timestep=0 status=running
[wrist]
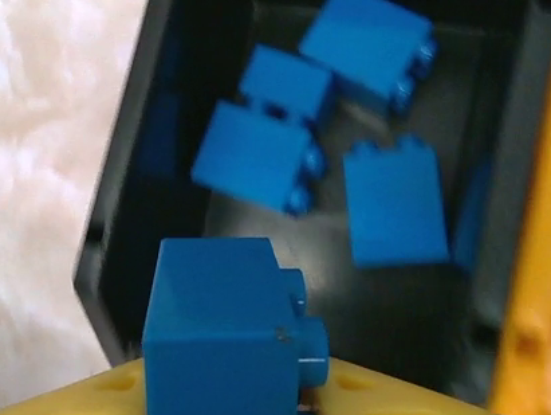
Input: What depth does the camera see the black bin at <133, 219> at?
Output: 6.7 in
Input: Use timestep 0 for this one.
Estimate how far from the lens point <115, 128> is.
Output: 6.3 in
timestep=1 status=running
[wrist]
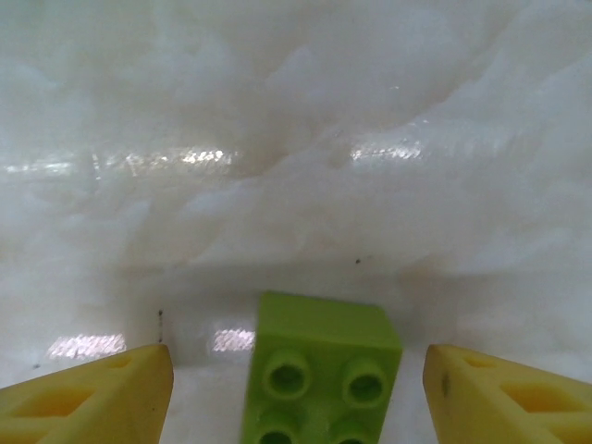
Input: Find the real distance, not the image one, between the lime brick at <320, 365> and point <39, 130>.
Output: 3.2 in
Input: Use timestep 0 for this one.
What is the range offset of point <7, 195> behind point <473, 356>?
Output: 4.7 in
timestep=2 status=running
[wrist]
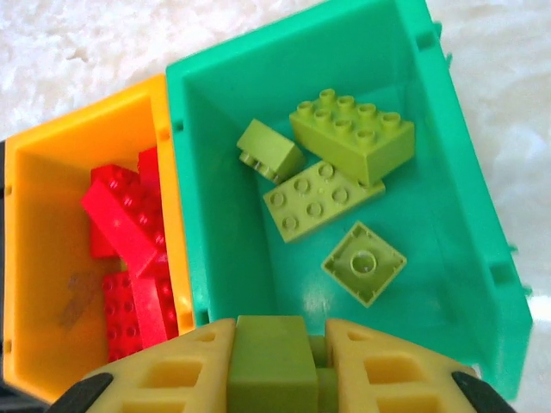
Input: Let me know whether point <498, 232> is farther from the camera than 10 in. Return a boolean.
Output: false
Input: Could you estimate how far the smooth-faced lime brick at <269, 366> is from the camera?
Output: 2.8 in
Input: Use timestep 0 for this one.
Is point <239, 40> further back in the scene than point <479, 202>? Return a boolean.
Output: true
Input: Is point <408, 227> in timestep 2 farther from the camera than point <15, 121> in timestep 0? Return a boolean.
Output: false
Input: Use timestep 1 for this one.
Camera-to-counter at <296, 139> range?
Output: 3.3 in
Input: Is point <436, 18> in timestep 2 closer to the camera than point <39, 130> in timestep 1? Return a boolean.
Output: false
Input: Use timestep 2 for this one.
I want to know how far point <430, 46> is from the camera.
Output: 5.0 in
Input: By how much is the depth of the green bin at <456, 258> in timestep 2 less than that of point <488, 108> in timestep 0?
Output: 1.7 in
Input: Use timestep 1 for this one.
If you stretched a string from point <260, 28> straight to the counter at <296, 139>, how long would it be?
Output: 1.0 in
